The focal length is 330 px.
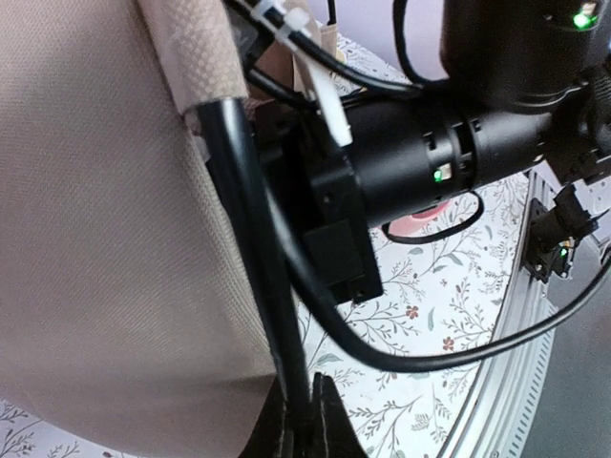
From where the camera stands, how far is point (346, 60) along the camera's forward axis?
1.969ft

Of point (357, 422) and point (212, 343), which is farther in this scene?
point (357, 422)

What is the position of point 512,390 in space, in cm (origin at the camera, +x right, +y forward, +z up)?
(27.6, 32.9, -21.9)

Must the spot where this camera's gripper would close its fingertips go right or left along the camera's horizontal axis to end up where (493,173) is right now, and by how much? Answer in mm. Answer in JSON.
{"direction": "right", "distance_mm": 83}

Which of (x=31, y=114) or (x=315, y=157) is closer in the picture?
(x=31, y=114)

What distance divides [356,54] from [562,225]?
0.53 meters

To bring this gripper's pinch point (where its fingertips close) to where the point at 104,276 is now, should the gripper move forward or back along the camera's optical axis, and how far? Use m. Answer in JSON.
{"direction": "back", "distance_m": 0.022}

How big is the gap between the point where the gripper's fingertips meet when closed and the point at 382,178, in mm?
80

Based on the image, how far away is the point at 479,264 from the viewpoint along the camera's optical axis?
42.1cm

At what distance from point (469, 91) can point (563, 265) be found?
58.9 cm

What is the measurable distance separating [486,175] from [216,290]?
4.67 inches

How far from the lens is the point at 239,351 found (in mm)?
83

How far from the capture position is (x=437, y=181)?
0.12 metres

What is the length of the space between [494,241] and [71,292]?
0.53m

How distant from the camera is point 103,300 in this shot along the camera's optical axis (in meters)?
0.08

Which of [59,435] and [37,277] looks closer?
[37,277]

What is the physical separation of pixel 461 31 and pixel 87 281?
0.448 ft

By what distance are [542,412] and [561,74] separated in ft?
1.56

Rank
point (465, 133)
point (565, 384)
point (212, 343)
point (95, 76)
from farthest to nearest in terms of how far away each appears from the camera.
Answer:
point (565, 384)
point (465, 133)
point (212, 343)
point (95, 76)

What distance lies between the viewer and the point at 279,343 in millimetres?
54

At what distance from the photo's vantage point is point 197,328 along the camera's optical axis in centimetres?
8.0

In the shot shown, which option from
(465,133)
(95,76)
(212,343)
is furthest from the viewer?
(465,133)

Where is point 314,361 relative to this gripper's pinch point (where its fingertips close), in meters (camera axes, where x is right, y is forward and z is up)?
(0.011, 0.203, -0.081)

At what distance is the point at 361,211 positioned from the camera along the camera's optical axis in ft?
0.33

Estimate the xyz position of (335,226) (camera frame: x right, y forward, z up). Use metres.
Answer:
(0.010, 0.102, -0.001)

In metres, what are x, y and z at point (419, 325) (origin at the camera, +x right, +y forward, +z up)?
(0.135, 0.347, -0.117)

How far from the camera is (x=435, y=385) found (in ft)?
1.03
